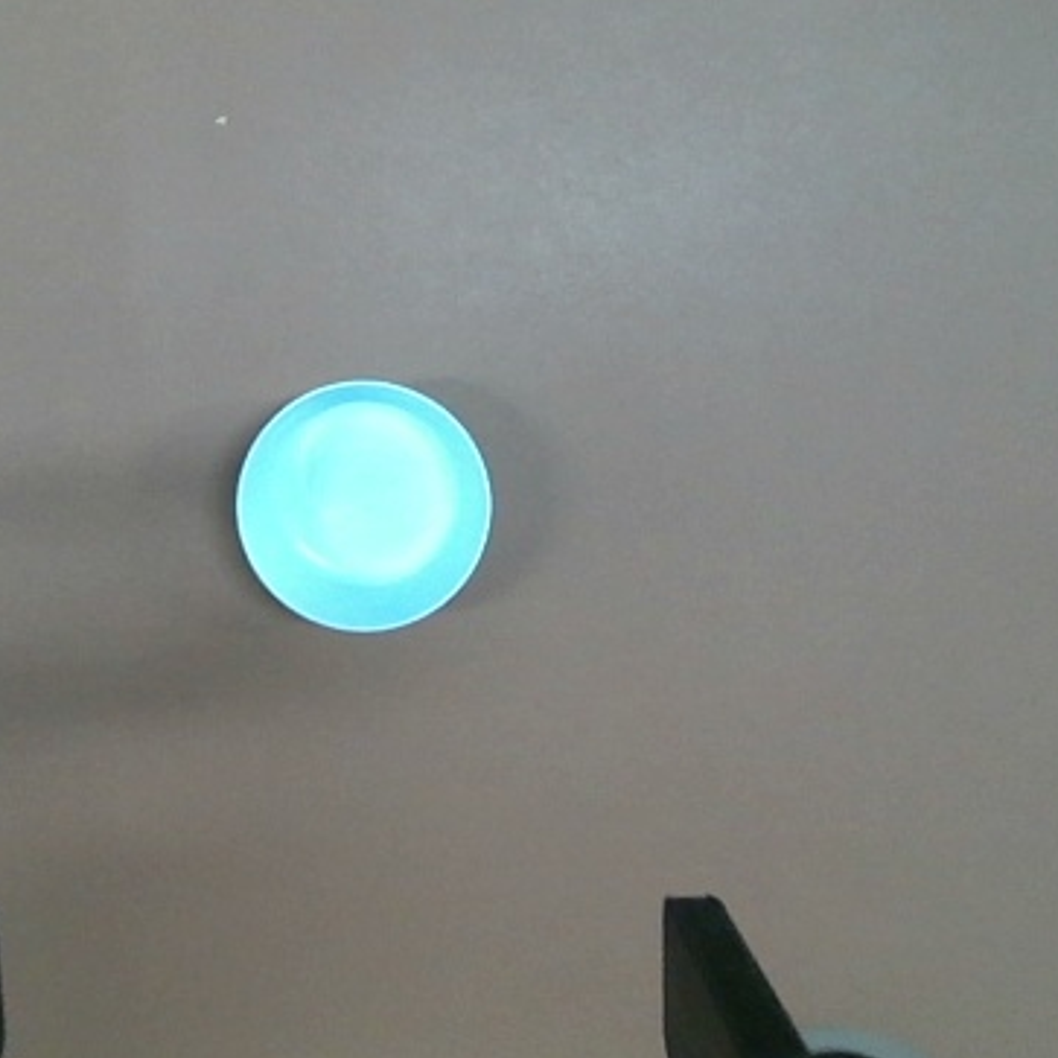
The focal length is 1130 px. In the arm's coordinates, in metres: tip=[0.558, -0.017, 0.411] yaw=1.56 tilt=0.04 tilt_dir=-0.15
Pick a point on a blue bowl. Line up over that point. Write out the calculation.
Blue bowl: at (362, 488)
Going straight down, the gripper lands at: (381, 496)
Gap right in the image: about -0.009 m
Gap up in the image: about 0.005 m
Image right, in the arm's axes = (cos(yaw), sin(yaw)) = (cos(1.56), sin(1.56)) = (0.011, 1.000)
Image up, in the arm's axes = (-sin(yaw), cos(yaw)) = (-1.000, 0.011)
Move = gap right * image right + gap up * image up = -0.009 * (0.011, 1.000) + 0.005 * (-1.000, 0.011) = (-0.005, -0.009) m
Target = tip + move = (0.558, -0.017) + (-0.005, -0.009) = (0.553, -0.026) m
Length of the move = sqrt((-0.005)^2 + (-0.009)^2) = 0.010 m
Lined up before moving (within 0.02 m)? 0.010 < 0.02, so yes
